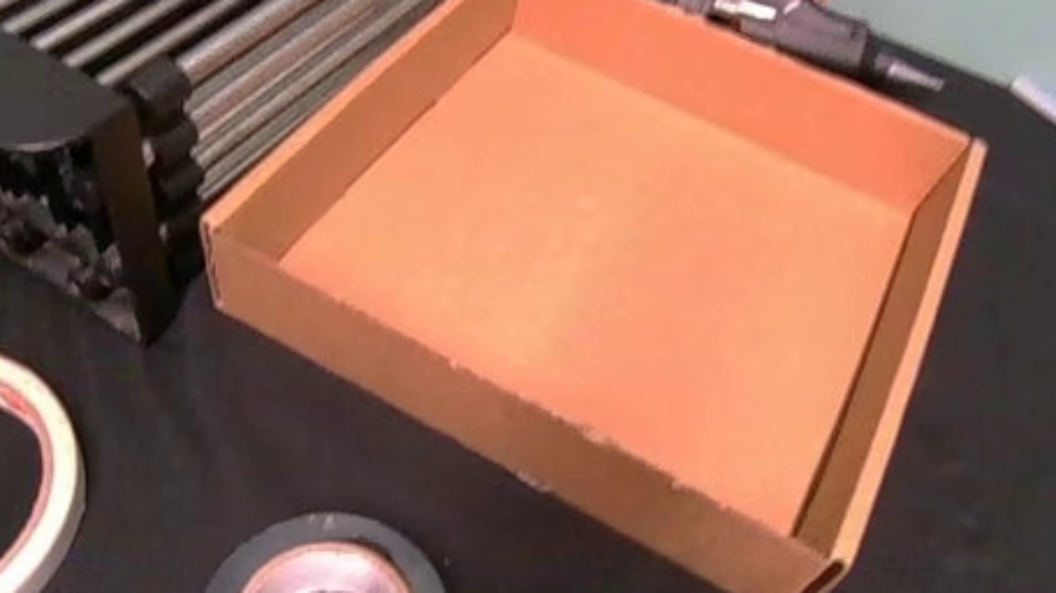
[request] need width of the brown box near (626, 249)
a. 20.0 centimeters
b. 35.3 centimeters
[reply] a
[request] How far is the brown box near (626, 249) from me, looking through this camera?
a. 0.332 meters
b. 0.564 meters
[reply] a
